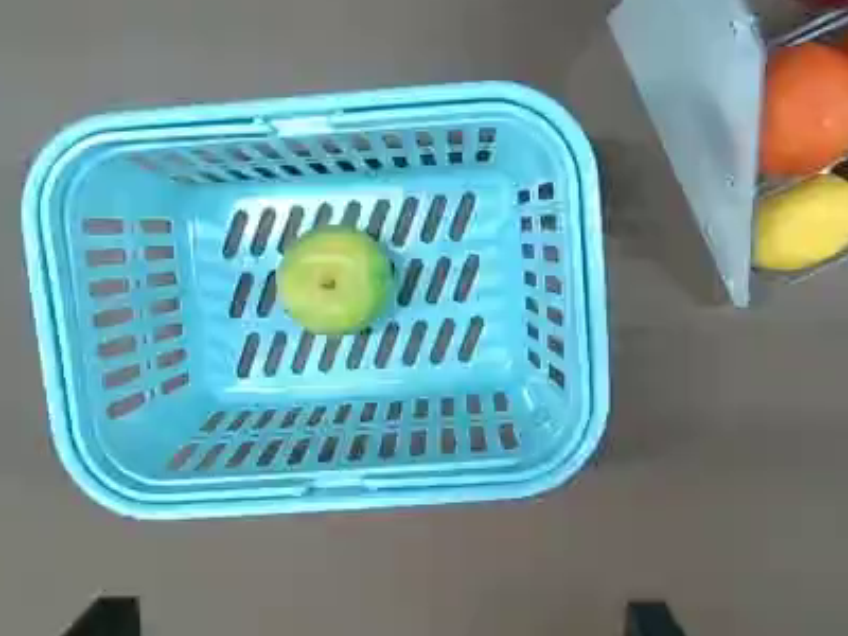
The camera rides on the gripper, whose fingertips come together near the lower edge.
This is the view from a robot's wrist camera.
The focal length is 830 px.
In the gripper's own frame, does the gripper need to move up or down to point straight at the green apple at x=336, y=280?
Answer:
Move the gripper up.
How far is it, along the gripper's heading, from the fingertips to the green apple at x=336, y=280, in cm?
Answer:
Still 42.0 centimeters.
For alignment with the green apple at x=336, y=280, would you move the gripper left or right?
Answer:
It's left for the green apple at x=336, y=280.
